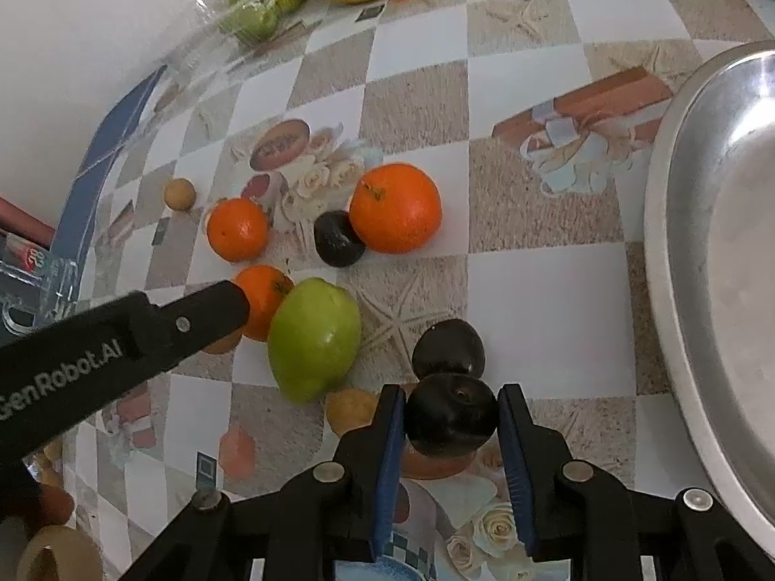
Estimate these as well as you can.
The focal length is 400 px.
- In a depth map from this camera where larger values mean farther, would the orange @ x=395, y=204 have a larger value than the brown fruit @ x=179, y=195?
- no
- Which piece, left or right, would the brown fruit @ x=179, y=195 land in if the picture were sliced top to bottom at a point between the brown fruit @ x=179, y=195 and the orange @ x=395, y=204?
- left
- Filling the blank in 'the brown fruit @ x=179, y=195 is to the ___ of the green fruit @ x=315, y=329', which word makes it true, right or left?
- left
- If the green fruit @ x=315, y=329 were perfectly sharp in this shot, would any blur on the brown fruit @ x=179, y=195 come from it being behind the focus or in front of the focus?
- behind the focus
